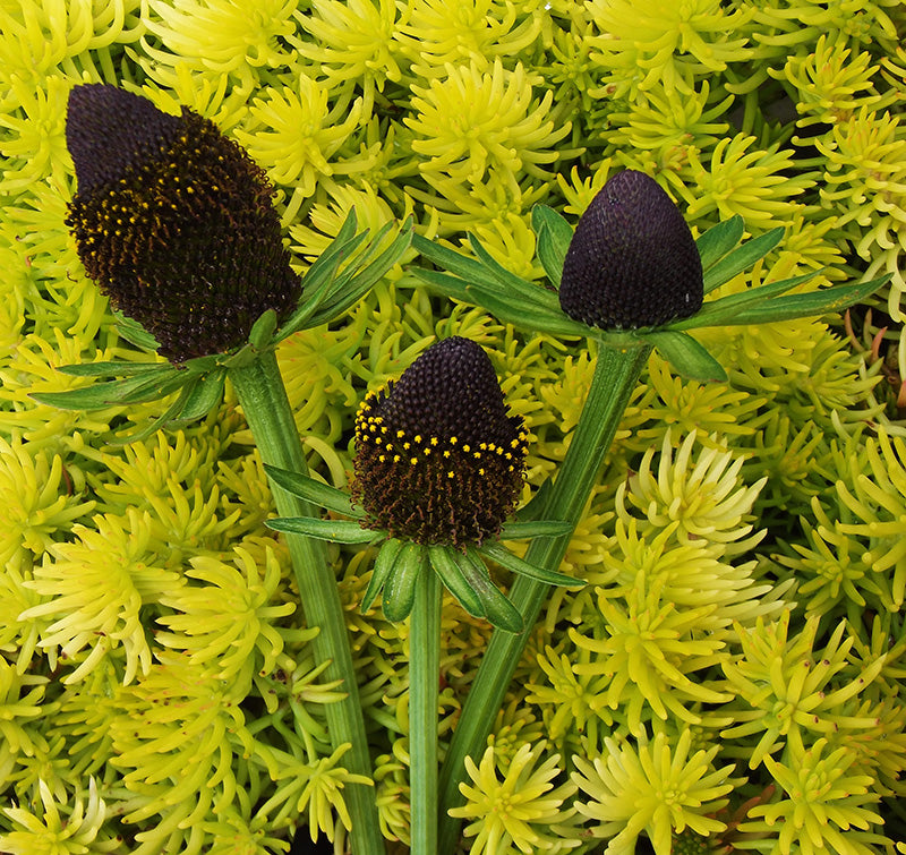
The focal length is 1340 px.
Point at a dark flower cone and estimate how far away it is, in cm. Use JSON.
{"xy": [174, 222], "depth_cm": 20.6}
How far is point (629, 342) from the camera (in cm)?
20.6
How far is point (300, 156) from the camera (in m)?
0.257
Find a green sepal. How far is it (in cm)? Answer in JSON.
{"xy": [808, 304], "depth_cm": 19.7}
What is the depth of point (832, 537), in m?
0.239
